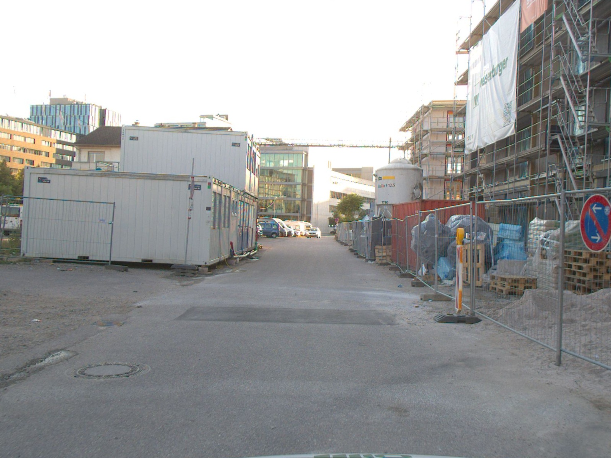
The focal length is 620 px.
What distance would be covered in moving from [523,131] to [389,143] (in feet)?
33.1

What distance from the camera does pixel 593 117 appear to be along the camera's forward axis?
64.2 ft

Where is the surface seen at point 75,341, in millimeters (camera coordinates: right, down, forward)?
(-2980, 1386, 8125)

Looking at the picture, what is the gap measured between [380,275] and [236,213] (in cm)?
799

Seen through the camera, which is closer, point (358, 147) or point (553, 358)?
point (553, 358)

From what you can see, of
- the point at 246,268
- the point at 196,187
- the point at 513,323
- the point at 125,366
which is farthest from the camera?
the point at 246,268

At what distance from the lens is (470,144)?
3539cm

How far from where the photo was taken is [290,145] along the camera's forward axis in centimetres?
3838

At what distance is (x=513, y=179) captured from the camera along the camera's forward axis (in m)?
27.9

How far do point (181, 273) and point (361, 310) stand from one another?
884cm

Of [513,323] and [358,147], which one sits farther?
[358,147]

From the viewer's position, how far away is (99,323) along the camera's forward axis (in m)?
9.80

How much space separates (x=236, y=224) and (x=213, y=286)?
10886 millimetres

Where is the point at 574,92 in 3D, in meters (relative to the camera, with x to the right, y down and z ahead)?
(8.73, -4.25, 19.70)

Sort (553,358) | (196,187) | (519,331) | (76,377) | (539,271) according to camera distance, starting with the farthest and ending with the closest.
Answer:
(196,187) > (539,271) > (519,331) > (553,358) > (76,377)

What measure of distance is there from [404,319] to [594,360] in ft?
12.0

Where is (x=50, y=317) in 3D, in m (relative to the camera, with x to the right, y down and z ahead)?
(-3.99, 1.32, 9.84)

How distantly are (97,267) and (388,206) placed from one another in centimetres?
1661

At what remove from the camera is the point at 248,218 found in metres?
32.1

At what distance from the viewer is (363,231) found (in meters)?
33.4

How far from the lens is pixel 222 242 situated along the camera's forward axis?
22744 mm

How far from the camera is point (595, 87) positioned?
2147 centimetres

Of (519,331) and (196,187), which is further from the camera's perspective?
(196,187)
